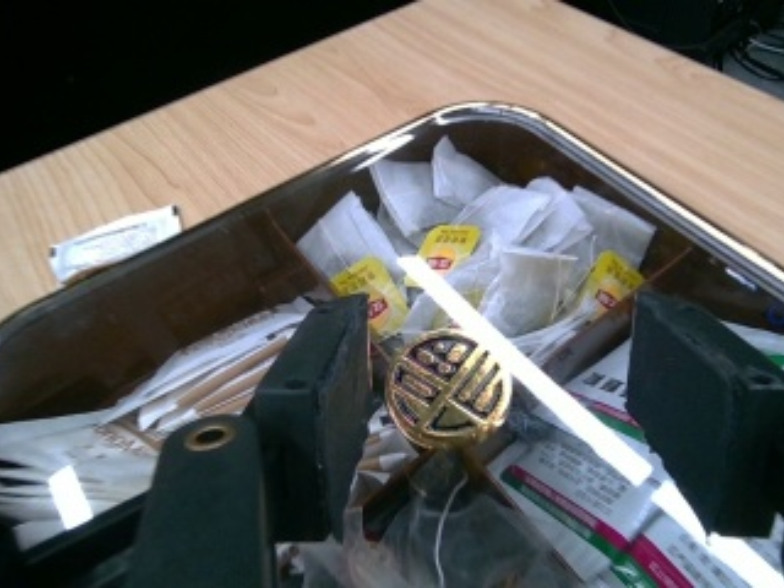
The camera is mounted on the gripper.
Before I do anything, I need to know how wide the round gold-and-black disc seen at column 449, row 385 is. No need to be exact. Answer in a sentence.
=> The round gold-and-black disc seen at column 449, row 385 is approximately 3 centimetres in width.
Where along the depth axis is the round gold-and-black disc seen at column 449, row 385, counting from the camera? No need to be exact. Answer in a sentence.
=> The camera sees the round gold-and-black disc seen at column 449, row 385 at a depth of 14 centimetres.
